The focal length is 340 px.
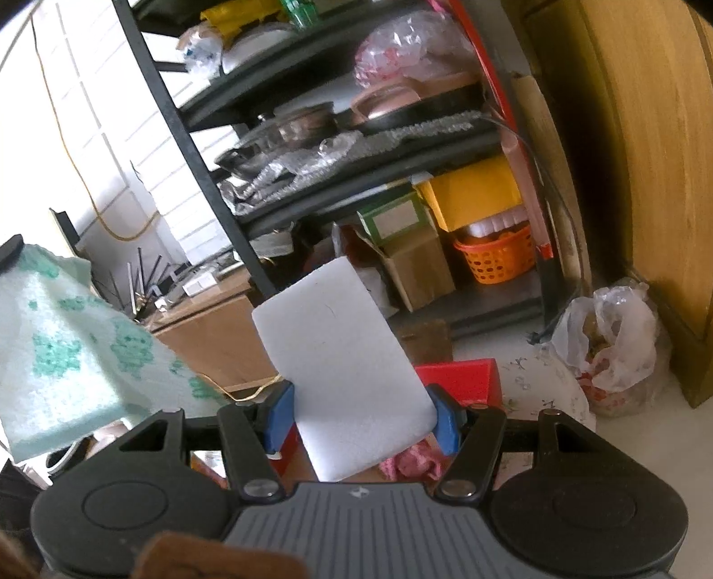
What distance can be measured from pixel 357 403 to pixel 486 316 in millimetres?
643

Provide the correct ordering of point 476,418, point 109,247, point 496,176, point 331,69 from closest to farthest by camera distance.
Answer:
point 476,418 → point 496,176 → point 331,69 → point 109,247

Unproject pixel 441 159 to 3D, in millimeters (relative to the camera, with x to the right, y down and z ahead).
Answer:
(142, -222, 527)

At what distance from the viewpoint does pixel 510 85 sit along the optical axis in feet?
1.431

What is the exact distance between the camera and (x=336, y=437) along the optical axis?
0.113 m

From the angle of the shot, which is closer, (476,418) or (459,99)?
(476,418)

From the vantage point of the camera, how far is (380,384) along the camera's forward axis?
0.388 ft

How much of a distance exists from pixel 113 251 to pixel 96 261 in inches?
4.61

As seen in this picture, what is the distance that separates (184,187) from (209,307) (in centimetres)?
44.8

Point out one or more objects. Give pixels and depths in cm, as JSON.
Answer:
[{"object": "red box", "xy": [465, 376], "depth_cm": 34.3}, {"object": "white foam sponge", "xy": [344, 372], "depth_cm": 12.2}]

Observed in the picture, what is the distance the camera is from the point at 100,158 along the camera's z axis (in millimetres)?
926

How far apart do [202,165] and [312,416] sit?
1.938ft

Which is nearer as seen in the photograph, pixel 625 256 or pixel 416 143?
pixel 416 143

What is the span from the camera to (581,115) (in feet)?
1.891

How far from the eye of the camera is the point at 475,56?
1.428ft

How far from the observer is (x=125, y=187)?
99.4 cm

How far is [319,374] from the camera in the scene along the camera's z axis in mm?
122

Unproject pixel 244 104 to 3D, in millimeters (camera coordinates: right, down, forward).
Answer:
(-297, -499, 763)
